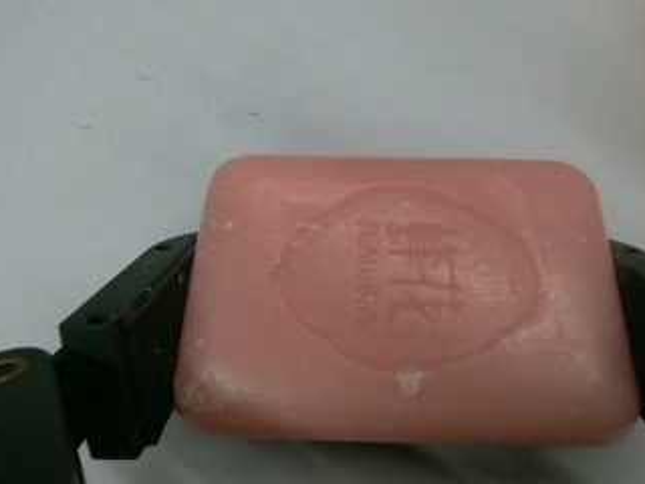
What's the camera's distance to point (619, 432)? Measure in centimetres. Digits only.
6.3
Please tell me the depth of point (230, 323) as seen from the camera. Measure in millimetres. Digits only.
70
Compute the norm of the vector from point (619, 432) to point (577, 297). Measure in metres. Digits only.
0.021
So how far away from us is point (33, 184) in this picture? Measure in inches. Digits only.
4.8
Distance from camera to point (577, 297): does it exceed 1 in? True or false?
true
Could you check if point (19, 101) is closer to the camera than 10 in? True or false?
true
